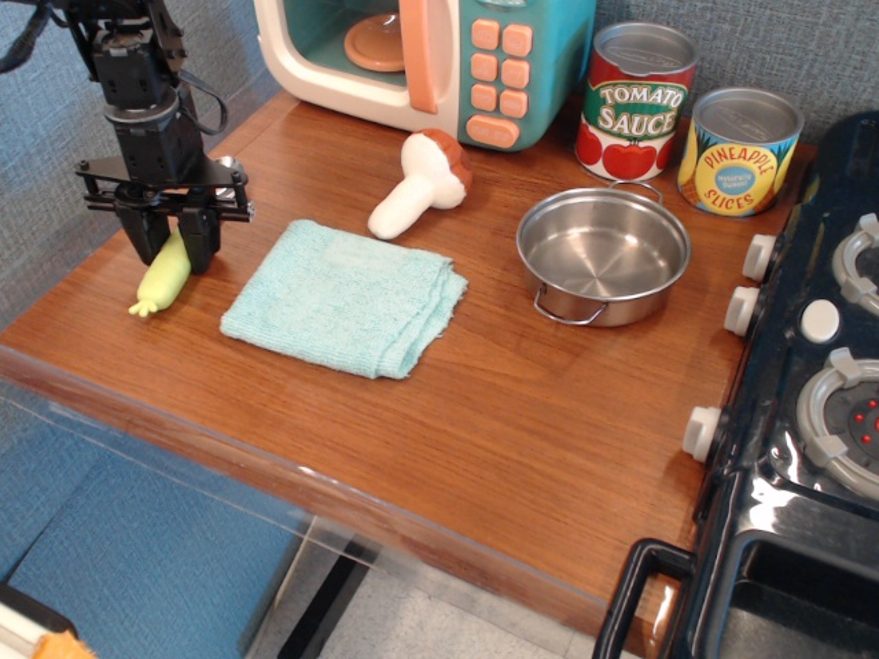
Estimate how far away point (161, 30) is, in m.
0.418
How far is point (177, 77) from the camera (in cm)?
44.6
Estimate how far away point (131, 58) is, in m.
0.423
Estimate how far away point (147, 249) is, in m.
0.509
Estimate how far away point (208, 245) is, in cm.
50.1
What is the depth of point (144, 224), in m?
0.500
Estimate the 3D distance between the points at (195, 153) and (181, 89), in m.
0.040
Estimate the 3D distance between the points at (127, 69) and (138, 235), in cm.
10.9
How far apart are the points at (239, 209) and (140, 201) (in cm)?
6.0
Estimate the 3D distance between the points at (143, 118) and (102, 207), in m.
0.086
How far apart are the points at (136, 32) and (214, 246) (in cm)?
14.0
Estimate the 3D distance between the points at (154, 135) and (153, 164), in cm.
2.0
